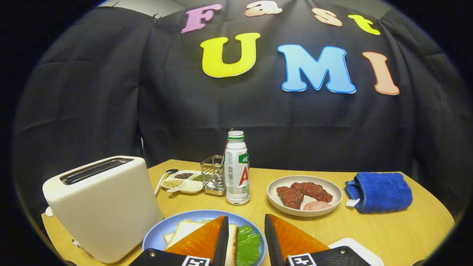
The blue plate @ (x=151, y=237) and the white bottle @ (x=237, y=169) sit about 257 mm from each other.
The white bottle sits 377 mm from the camera.
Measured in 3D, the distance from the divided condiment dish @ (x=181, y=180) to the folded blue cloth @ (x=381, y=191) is 603 mm.
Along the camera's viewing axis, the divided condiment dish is 504 mm out.
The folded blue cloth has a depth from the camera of 284 mm.
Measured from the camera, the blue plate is 206 mm away.
